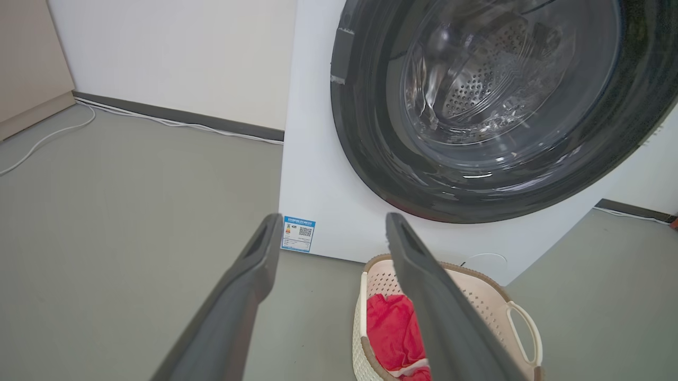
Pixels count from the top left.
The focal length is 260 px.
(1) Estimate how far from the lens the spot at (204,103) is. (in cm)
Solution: About 89 cm.
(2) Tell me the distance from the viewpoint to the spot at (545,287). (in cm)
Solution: Roughly 75 cm from the viewpoint.
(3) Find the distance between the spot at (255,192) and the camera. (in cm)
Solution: About 77 cm.
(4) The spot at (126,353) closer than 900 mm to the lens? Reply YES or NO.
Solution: YES
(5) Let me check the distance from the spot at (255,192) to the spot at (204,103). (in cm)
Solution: Estimated: 40 cm.
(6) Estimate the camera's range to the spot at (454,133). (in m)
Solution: Close to 0.48 m.
